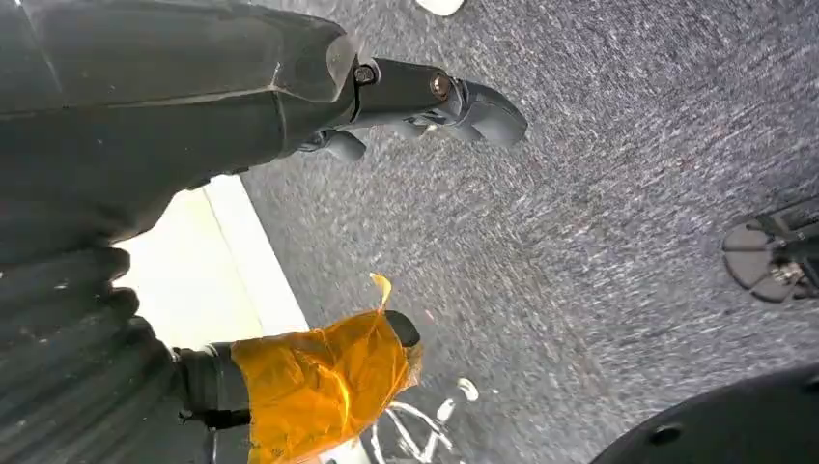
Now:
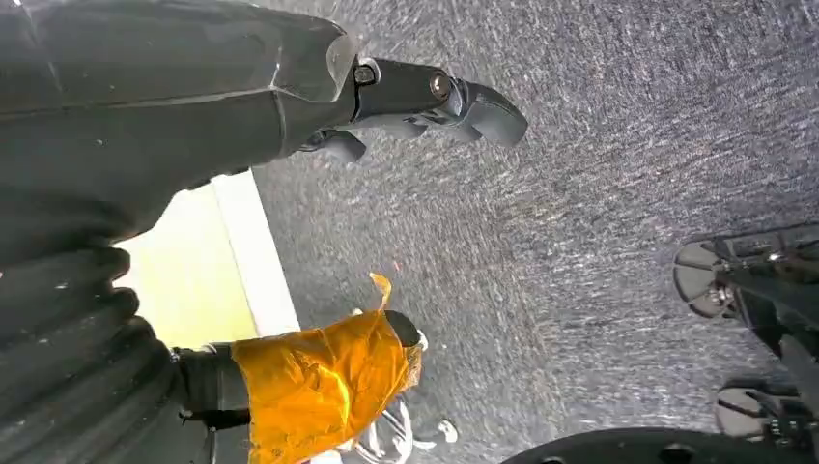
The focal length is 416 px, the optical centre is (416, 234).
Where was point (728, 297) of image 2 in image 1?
[795, 273]
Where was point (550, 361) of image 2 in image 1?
[612, 385]
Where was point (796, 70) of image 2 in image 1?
[794, 32]
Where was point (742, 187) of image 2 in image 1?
[773, 158]
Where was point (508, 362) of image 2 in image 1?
[567, 396]
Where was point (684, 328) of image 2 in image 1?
[752, 320]
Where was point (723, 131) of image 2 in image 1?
[737, 108]
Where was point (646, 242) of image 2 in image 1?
[685, 236]
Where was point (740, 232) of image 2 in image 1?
[785, 204]
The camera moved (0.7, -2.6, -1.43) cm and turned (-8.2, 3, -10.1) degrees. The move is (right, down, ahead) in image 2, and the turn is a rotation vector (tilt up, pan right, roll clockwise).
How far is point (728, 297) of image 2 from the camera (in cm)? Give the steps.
Match in image 1: (795, 273)
Lens distortion: small
With the camera's turn undone = (795, 273) rotated by (8.2, -3, 10.1) degrees = (746, 274)
Parallax in y = 274 - 297 = -23 px
Pixels from centre = 274 - 234 = 40 px
Depth = (focal length * move down - pixels from centre * move ahead) / parallax = (416 * (-2.6) - 40 * (-1.43)) / (-23) = (-1081.6 - (-57.2)) / (-23) = -1024.4 / (-23) = 44.5 cm
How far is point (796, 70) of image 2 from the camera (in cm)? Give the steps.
Match in image 1: (794, 32)
Lens distortion: small
With the camera's turn undone = (794, 32) rotated by (8.2, -3, 10.1) degrees = (815, 37)
Parallax in y = 37 - 70 = -33 px
Pixels from centre = 37 - 234 = -197 px
Depth = (focal length * move down - pixels from centre * move ahead) / parallax = (416 * (-2.6) - (-197) * (-1.43)) / (-33) = (-1081.6 - 281.71) / (-33) = -1363.31 / (-33) = 41.3 cm
